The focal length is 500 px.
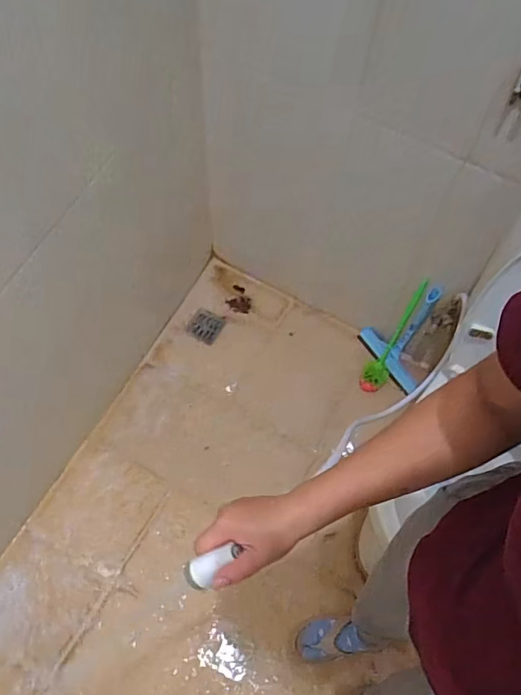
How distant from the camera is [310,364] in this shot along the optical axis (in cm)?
154.3

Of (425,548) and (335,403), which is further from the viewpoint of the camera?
(335,403)

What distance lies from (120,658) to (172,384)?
2.536 ft

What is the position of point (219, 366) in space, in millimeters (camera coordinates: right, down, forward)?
(-125, 93, 1539)

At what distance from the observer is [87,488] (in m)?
1.310

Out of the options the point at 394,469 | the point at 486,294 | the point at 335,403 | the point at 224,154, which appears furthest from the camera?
the point at 335,403

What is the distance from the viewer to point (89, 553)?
1.205m

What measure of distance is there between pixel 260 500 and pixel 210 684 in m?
0.863

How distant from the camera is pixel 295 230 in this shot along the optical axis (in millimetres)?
1504

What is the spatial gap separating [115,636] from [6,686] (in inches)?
11.00

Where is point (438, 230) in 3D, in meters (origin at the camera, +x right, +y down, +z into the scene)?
(0.386, -0.210, 1.280)

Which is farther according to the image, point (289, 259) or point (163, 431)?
point (289, 259)

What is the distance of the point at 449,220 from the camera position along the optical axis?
126.0 centimetres

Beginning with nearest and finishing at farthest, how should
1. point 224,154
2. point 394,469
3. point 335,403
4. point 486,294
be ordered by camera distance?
point 394,469, point 486,294, point 224,154, point 335,403

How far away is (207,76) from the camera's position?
1.166m

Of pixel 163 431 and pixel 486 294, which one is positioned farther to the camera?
pixel 163 431

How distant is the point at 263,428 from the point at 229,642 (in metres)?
0.599

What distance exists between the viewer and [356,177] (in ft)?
4.232

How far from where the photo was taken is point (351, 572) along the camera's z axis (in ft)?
3.928

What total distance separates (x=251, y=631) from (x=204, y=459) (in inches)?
19.01

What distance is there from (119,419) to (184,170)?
0.637 metres

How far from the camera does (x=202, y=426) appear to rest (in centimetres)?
142.6

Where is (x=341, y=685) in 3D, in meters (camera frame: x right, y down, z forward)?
(0.204, 0.816, 1.037)
